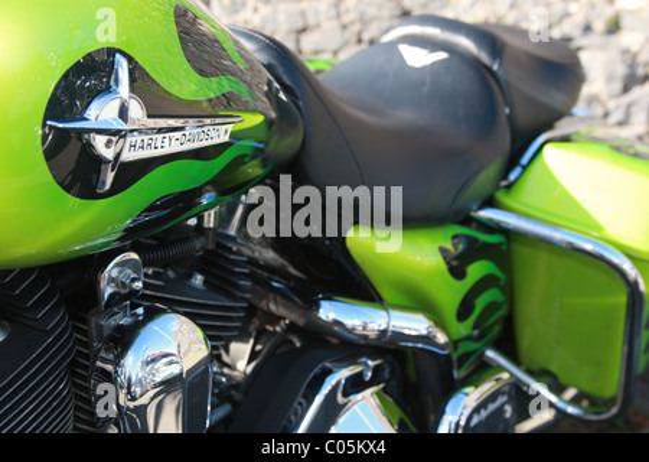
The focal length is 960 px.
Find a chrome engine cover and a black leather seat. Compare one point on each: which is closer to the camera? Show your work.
Chrome engine cover: at (153, 374), depth ≈ 101.7 cm
Black leather seat: at (426, 109), depth ≈ 130.7 cm
Depths: 101.7 < 130.7
Closer: chrome engine cover
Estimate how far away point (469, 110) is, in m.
1.327
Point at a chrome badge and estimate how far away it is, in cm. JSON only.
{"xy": [136, 130], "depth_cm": 92.1}
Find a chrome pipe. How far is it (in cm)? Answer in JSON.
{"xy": [381, 325], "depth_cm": 121.5}
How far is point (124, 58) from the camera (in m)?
0.909
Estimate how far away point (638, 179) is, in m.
1.317
